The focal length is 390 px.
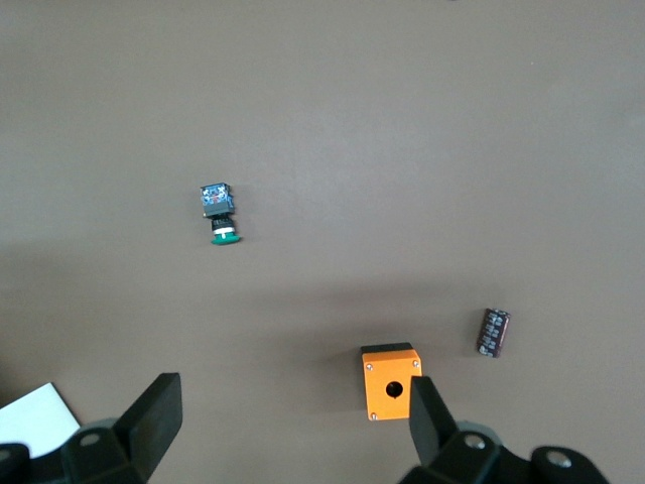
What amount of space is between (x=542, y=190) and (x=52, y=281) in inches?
27.62

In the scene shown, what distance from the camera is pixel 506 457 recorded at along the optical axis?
105mm

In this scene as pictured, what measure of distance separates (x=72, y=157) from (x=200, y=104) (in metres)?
0.20

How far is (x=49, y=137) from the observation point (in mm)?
541

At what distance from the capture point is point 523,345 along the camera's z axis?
0.55 meters

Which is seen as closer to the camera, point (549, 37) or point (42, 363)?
point (549, 37)

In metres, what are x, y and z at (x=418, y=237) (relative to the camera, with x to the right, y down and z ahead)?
(0.129, -0.008, 0.539)

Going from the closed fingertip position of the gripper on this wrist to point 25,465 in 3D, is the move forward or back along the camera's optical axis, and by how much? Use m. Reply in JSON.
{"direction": "back", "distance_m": 0.062}

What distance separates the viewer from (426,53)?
0.52 metres

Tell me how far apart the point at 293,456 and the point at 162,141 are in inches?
19.16

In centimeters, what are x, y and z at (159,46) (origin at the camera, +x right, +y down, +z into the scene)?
(-22.6, -26.9, 52.8)

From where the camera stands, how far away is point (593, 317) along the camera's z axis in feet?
1.77

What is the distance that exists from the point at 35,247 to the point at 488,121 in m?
0.66

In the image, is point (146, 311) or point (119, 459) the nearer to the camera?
point (119, 459)

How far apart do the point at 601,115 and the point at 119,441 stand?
0.64 m

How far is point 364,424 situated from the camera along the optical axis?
56.0cm

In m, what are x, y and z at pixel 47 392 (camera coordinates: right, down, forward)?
(-0.394, 0.212, 0.548)

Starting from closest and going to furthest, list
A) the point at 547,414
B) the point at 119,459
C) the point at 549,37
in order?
the point at 119,459 < the point at 549,37 < the point at 547,414

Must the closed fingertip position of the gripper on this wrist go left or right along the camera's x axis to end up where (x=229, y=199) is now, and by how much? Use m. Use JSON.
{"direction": "left", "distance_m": 0.117}

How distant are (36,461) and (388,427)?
528 millimetres

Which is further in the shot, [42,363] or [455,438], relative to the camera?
[42,363]

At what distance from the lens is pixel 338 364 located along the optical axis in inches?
21.83

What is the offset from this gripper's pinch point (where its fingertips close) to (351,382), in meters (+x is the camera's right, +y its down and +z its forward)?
(0.048, 0.139, 0.392)

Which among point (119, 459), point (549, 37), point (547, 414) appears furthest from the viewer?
point (547, 414)

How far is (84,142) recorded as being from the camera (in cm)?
54.0

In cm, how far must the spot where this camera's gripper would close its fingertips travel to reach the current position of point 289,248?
38.6

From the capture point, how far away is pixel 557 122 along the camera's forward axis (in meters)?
0.52
